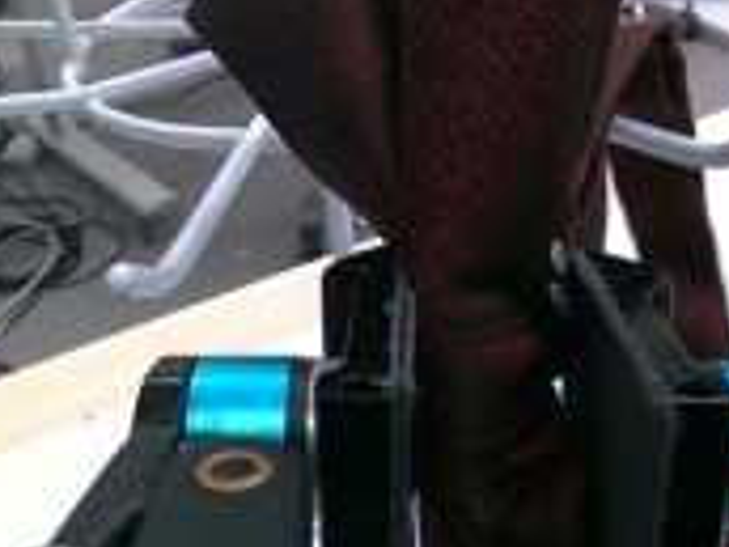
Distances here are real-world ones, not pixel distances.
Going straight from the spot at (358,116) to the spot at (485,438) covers 0.034 m.
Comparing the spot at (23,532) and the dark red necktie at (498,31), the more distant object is the spot at (23,532).
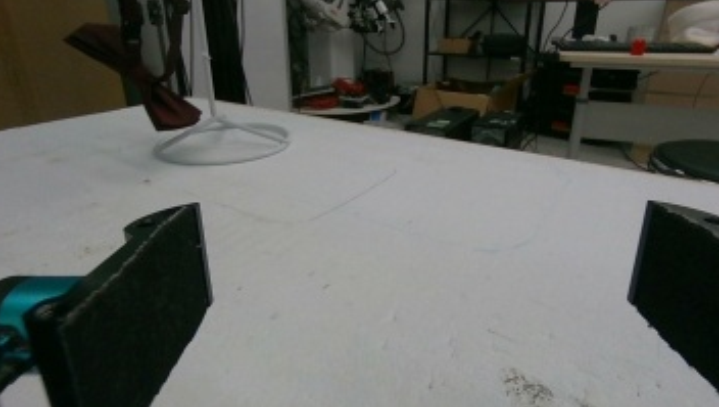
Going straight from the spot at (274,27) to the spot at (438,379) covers 1.863 m.
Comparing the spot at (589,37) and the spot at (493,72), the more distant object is the spot at (493,72).
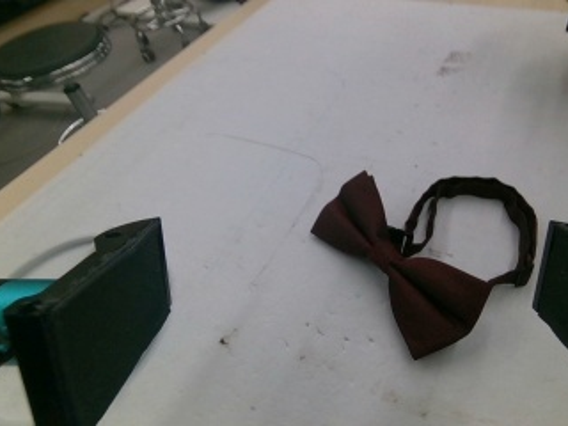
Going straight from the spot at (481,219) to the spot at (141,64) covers 2.080 m.
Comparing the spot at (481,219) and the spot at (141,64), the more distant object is the spot at (141,64).
